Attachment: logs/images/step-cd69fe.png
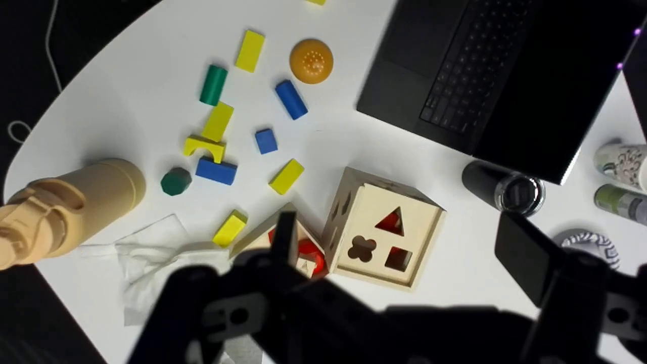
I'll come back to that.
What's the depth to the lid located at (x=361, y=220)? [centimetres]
54.8 centimetres
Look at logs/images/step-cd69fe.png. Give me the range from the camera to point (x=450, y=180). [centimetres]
69.0 centimetres
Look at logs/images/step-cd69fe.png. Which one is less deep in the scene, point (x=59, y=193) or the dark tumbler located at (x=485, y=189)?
point (x=59, y=193)
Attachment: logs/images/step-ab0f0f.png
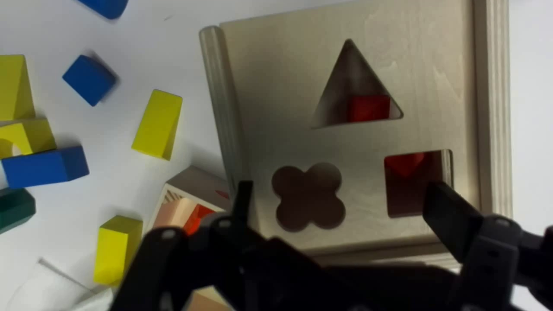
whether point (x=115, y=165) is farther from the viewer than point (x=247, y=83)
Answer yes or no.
yes
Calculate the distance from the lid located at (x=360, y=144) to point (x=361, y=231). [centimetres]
4.8 centimetres
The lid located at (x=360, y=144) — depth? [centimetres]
16.4 centimetres
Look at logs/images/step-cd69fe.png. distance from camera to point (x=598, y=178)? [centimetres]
71.7 centimetres
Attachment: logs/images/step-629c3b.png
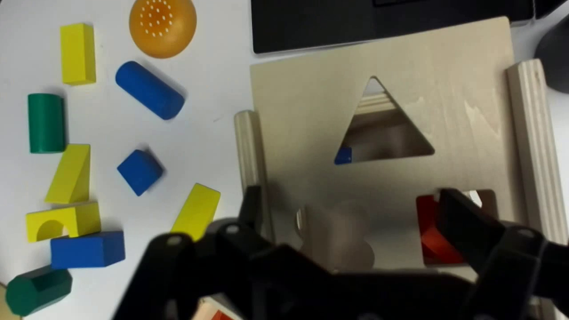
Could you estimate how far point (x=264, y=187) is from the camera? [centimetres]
16.7 centimetres
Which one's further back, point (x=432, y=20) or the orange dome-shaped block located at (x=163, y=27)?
the orange dome-shaped block located at (x=163, y=27)
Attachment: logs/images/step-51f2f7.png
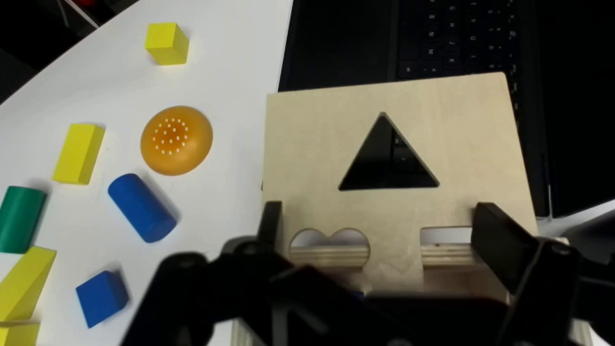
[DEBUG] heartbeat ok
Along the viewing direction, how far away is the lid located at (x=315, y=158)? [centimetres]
17.8 centimetres
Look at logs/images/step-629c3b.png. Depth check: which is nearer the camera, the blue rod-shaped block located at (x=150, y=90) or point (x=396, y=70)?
point (x=396, y=70)
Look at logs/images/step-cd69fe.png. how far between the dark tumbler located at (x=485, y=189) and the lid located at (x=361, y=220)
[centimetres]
21.0 centimetres
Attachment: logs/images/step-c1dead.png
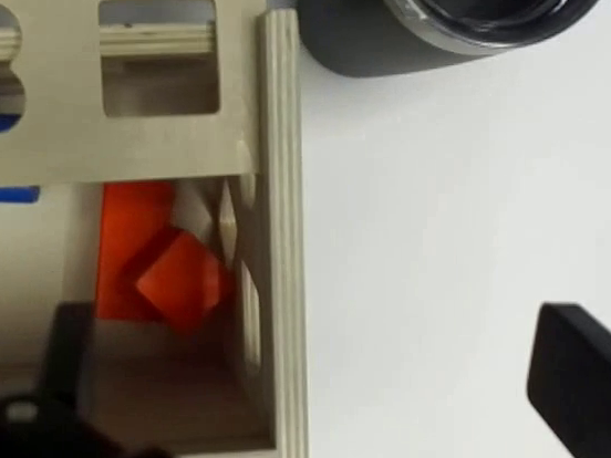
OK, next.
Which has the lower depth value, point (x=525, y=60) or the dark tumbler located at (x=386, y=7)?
the dark tumbler located at (x=386, y=7)
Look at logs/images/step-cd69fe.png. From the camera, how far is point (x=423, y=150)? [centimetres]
67.1 centimetres
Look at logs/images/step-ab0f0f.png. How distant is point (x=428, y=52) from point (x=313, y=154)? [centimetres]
7.4 centimetres
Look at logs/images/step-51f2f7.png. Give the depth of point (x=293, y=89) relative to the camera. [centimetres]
33.6 centimetres
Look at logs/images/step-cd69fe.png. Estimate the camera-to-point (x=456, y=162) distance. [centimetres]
68.3 centimetres
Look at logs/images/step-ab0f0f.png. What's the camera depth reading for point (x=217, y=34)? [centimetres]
15.1 centimetres
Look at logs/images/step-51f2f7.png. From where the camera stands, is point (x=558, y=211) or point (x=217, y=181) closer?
point (x=558, y=211)
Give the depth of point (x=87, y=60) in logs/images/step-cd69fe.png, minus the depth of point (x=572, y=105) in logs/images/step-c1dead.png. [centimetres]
89.7 centimetres
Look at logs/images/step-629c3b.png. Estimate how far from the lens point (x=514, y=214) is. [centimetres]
14.9 centimetres
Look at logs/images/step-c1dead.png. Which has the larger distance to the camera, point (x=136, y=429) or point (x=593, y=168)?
point (x=593, y=168)
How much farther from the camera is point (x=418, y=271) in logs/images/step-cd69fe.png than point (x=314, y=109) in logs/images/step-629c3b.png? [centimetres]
39.6 centimetres
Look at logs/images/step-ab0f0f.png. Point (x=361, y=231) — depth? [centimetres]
17.3 centimetres
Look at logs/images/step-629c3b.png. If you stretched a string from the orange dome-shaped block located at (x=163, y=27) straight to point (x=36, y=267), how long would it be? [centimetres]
29.9 centimetres
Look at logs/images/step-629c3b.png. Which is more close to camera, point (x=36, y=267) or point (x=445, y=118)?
point (x=445, y=118)
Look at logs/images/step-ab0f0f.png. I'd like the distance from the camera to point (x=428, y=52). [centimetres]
15.3 centimetres
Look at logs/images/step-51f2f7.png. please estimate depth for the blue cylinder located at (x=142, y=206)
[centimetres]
30.4 centimetres
